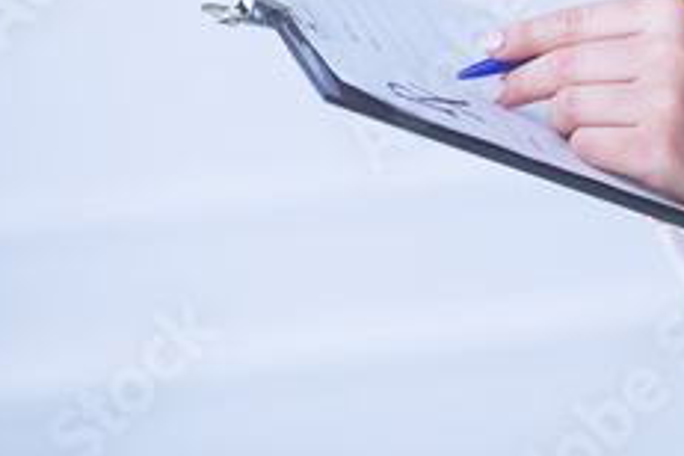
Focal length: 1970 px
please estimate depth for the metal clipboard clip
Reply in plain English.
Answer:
Estimated at 727 mm.
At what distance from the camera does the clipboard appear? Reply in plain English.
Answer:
669 mm from the camera.
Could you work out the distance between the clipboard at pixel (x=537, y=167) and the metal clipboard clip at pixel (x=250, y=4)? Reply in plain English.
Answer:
Close to 134 mm.
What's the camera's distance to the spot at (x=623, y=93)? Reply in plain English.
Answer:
I'd estimate 731 mm.
